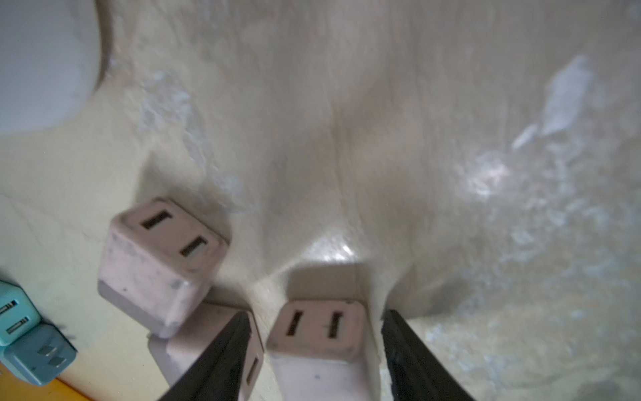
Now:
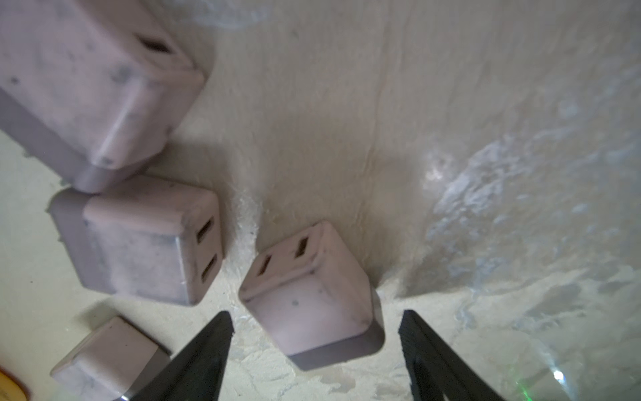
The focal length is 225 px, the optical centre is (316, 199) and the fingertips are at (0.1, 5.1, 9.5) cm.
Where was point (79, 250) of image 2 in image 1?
[167, 370]
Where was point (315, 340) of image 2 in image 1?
out of view
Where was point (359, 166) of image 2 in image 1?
[352, 280]
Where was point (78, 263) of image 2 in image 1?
[167, 378]
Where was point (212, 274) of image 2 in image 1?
[255, 374]
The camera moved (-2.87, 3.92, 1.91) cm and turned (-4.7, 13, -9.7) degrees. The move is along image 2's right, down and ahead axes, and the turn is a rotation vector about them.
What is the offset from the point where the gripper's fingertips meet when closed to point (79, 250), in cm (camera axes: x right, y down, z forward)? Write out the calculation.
In image 1: (167, 370)
Lens distortion: small, but non-square pixels can throw off triangulation
Estimated depth ≈ 7.8 cm
Right of the camera ≈ -8.3 cm
Down from the camera ≈ 1.6 cm
From the fingertips = (right, down, depth) − fingertips = (-8.3, 1.6, 7.8) − (0.1, 5.1, 9.5) = (-8.4, -3.5, -1.7) cm
Between the fingers? no
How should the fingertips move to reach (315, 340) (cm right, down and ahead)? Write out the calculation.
In image 1: out of view, so can't triangulate
Estimated depth ≈ 8.3 cm
Right of the camera ≈ 0.0 cm
Down from the camera ≈ 4.9 cm
From the fingertips = (right, down, depth) − fingertips = (0.0, 4.9, 8.3) − (0.1, 5.1, 9.5) = (-0.1, -0.2, -1.2) cm
Between the fingers? yes
